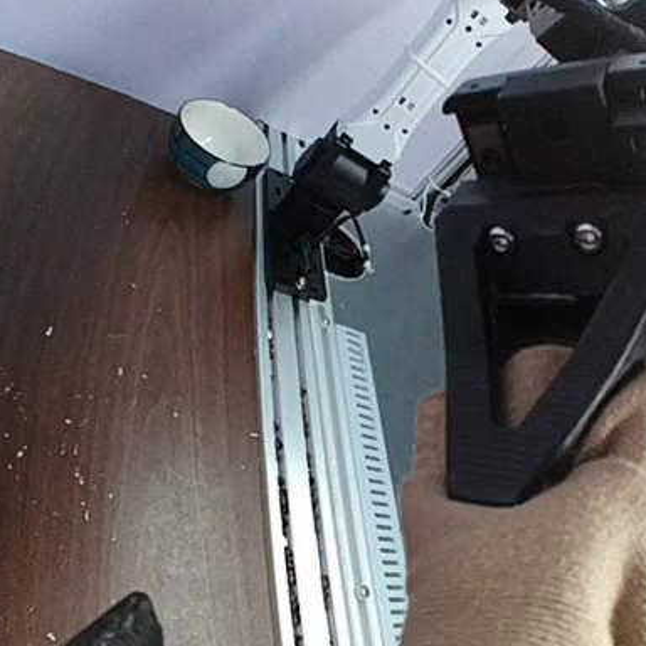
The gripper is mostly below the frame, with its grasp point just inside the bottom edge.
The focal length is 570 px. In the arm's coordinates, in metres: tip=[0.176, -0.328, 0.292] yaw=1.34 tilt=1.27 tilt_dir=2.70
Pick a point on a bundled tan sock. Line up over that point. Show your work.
Bundled tan sock: pixel (537, 624)
Where the gripper would land: (384, 634)
Offset right in the image ≈ 0.002 m
Offset up in the image ≈ -0.007 m
Image right, in the arm's axes = (cos(yaw), sin(yaw)) = (cos(1.34), sin(1.34)) = (0.229, 0.973)
Image up, in the arm's axes = (-sin(yaw), cos(yaw)) = (-0.973, 0.229)
Move = offset right × image right + offset up × image up = 0.002 × (0.229, 0.973) + (-0.007) × (-0.973, 0.229) = (0.007, 0.000) m
Target = tip + move = (0.176, -0.328) + (0.007, 0.000) = (0.183, -0.328) m
Distance to move = √(0.007² + 0.000²) = 0.007 m
Already lined up (within 0.02 m)? 0.007 < 0.02, so yes
